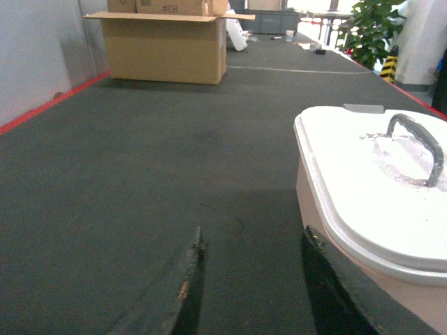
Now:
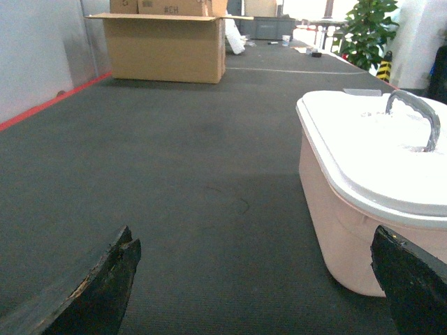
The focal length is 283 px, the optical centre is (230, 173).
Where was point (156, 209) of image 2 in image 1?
[148, 228]
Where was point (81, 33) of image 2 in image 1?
[78, 32]
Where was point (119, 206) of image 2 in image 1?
[110, 225]
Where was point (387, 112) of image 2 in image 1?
[389, 135]
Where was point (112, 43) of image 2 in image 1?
[110, 43]
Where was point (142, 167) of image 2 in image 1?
[136, 181]
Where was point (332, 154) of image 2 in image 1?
[327, 190]
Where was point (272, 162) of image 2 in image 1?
[269, 175]
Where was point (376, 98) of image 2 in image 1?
[378, 115]
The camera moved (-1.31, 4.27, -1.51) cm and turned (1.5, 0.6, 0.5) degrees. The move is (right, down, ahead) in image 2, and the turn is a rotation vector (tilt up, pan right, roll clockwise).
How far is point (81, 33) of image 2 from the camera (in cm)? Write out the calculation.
In image 1: (78, 32)
Lens distortion: small
Without the rotation = (78, 32) rotated by (-1.5, -0.6, -0.5) degrees = (75, 42)
Parallax in y = 42 − 33 = 9 px, too small to triangulate
Depth ≈ 110.7 cm
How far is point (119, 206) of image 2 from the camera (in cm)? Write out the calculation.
In image 1: (110, 225)
Lens distortion: small
Without the rotation = (110, 225) rotated by (-1.5, -0.6, -0.5) degrees = (106, 234)
Parallax in y = 234 − 206 = 28 px
Pixels from centre = 234 − 173 = 61 px
Depth = (focal length × move down − pixels from centre × move ahead) ÷ parallax = (283 × 4.27 − 61 × (-1.51)) ÷ 28 = (1208.41 − (-92.11)) ÷ 28 = 1300.52 ÷ 28 = 46.4 cm
